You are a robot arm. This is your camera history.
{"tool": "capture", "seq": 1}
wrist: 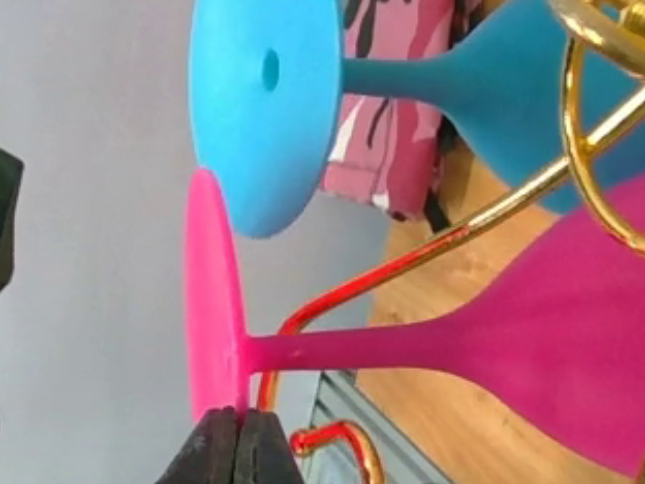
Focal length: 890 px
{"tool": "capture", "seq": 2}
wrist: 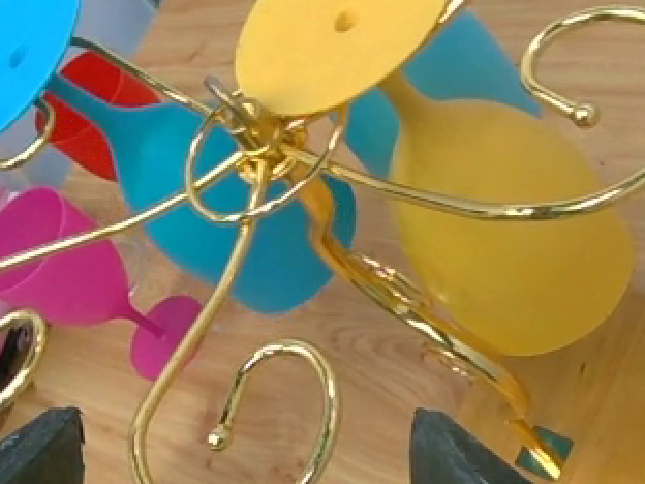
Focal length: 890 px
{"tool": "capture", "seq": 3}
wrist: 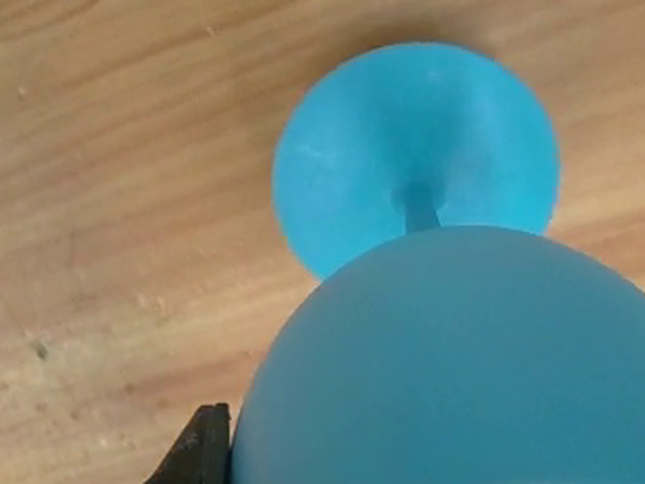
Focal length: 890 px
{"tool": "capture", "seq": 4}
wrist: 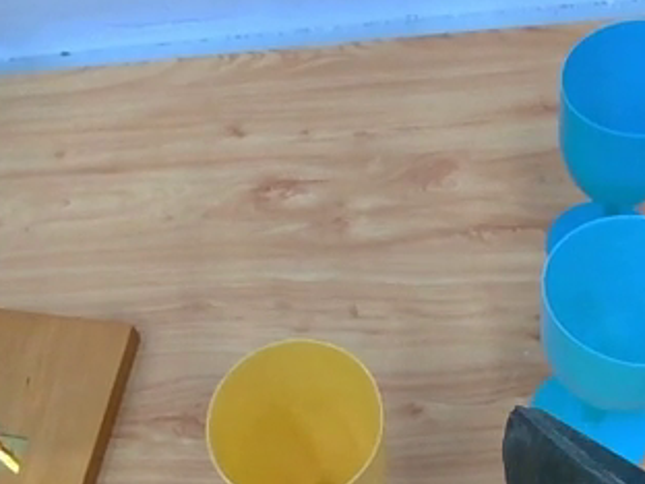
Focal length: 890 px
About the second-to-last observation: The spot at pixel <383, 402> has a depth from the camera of 0.096 m.
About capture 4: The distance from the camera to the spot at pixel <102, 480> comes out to 0.571 m.
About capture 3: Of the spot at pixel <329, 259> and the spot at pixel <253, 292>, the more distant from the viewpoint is the spot at pixel <253, 292>.
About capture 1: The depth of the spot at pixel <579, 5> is 0.124 m.
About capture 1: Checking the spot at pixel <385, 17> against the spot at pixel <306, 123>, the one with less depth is the spot at pixel <306, 123>.
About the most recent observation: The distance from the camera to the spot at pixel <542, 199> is 0.650 m.
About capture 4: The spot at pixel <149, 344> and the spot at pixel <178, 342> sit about 0.021 m from each other.
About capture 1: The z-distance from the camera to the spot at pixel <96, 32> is 0.710 m.
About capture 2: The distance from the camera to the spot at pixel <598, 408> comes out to 0.487 m.
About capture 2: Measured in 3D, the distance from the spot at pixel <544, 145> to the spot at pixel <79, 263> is 0.360 m.
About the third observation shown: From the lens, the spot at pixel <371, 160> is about 0.226 m away.
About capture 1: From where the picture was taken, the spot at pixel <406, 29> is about 0.688 m away.
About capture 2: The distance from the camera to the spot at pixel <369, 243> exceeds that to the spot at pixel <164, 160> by 0.288 m.
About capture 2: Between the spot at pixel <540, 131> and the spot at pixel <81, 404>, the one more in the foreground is the spot at pixel <540, 131>.
